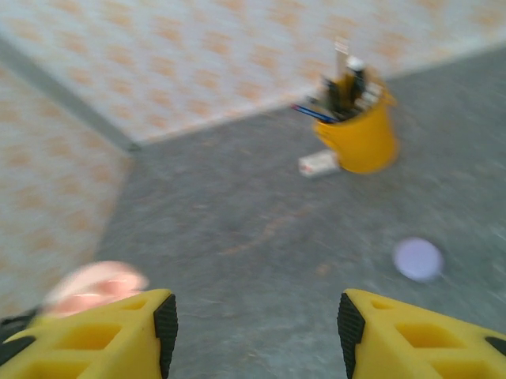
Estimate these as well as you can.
Among the yellow cup at (364, 142) and the small white box at (320, 163), the end effector's fingertips are closer to the yellow cup.
